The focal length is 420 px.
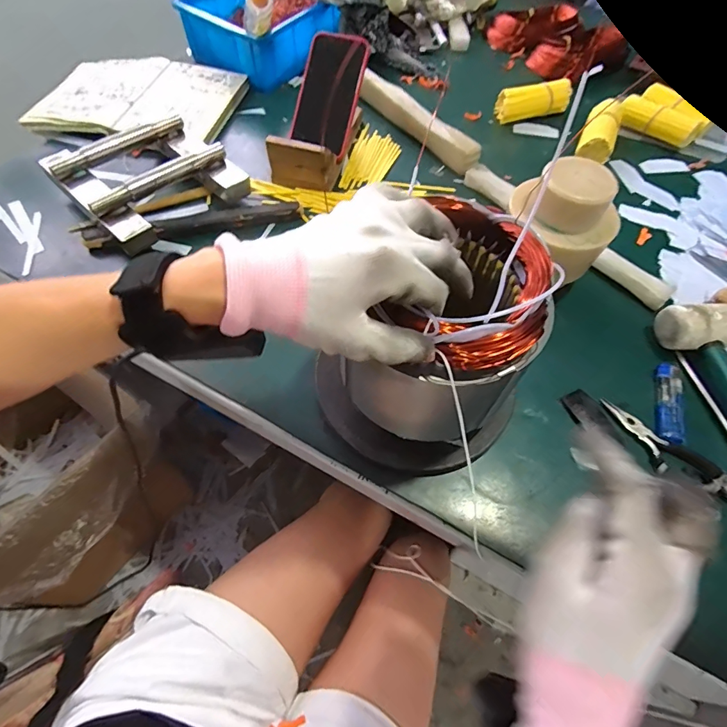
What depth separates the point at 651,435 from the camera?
1.319ft

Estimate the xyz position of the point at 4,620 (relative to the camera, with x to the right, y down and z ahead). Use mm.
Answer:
(-760, 545, 897)

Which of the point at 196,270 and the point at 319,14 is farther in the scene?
the point at 319,14

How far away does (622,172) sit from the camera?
2.036ft

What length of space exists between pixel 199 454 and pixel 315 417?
78.9 centimetres

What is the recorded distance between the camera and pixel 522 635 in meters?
0.212

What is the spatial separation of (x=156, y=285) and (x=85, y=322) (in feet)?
0.153

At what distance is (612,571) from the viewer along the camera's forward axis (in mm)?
200

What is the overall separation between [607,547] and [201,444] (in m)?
1.038

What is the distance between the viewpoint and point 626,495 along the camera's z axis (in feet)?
0.683

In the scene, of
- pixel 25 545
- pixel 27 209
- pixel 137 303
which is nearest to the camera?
pixel 137 303

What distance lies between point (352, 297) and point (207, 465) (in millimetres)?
981

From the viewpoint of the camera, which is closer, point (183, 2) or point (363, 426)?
point (363, 426)

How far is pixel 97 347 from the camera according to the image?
23.5 cm

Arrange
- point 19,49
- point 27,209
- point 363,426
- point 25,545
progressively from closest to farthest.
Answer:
1. point 363,426
2. point 27,209
3. point 25,545
4. point 19,49

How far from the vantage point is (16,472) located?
0.906 meters

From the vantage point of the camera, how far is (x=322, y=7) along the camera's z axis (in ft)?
2.318

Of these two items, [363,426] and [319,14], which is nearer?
[363,426]

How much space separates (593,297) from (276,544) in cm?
49.3

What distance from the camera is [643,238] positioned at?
1.792 feet

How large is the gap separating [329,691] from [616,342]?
49.1cm

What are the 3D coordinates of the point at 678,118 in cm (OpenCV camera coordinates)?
(45.9, -35.6, 61.7)

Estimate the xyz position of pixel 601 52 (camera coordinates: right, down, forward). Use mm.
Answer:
(427, -558, 760)
